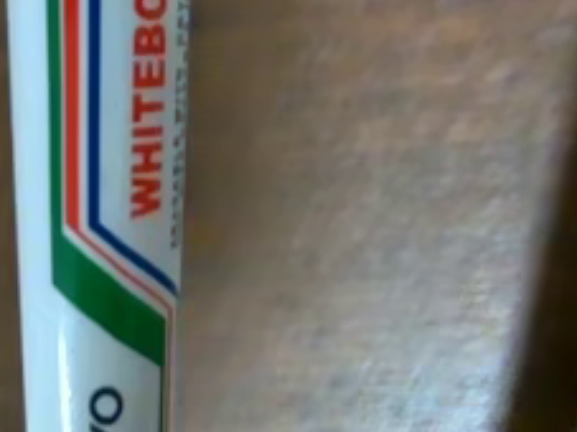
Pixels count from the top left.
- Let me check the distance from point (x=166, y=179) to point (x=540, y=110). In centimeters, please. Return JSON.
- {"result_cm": 4.0}
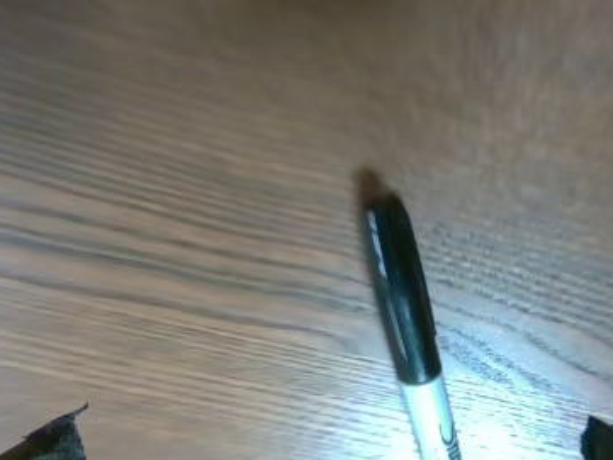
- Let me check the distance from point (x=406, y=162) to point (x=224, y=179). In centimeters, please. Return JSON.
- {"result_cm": 5.0}
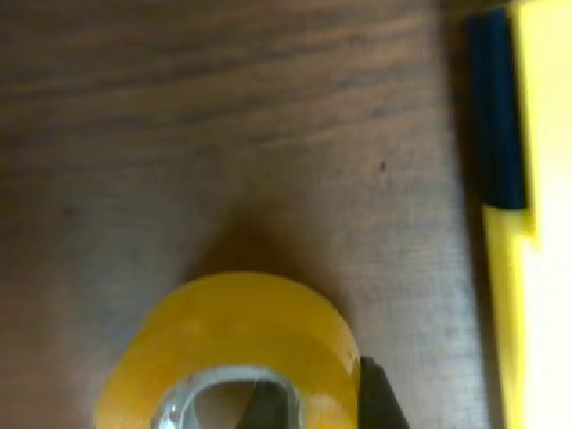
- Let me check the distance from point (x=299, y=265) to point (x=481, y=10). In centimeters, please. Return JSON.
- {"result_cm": 6.1}
